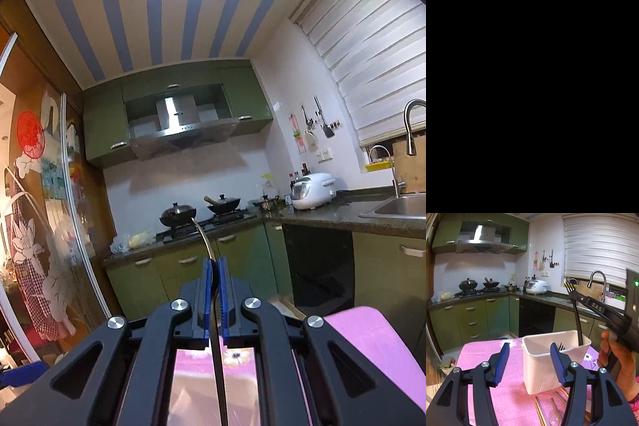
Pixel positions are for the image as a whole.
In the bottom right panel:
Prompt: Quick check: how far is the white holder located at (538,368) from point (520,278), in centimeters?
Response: Somewhere around 210.9 cm.

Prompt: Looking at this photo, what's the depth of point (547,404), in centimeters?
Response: 18.7 cm.

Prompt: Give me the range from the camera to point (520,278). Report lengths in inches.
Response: About 79.4 in from the camera.

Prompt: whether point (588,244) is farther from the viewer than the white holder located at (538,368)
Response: Yes

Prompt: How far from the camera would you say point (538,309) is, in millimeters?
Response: 1175 mm or so.

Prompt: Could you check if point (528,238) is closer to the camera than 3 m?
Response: Yes

